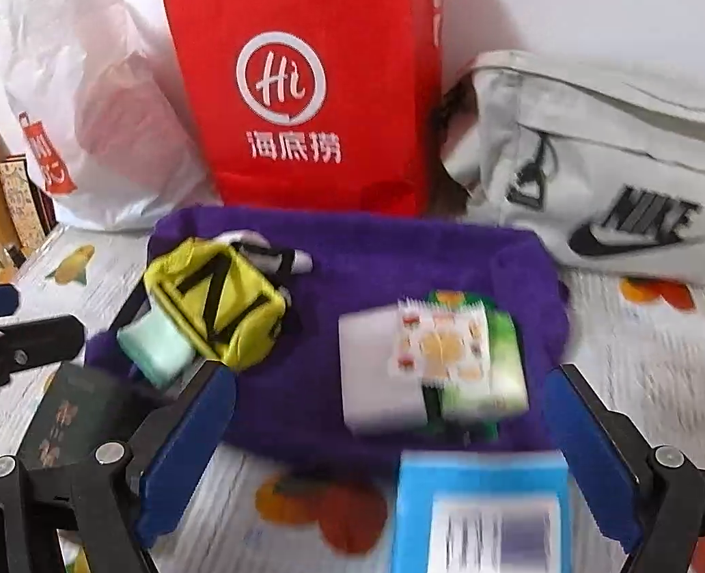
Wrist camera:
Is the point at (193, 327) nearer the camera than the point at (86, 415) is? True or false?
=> False
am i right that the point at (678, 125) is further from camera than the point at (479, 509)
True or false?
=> True
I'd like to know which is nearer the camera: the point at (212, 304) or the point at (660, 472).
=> The point at (660, 472)
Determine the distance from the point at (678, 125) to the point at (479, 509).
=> About 31.5 cm
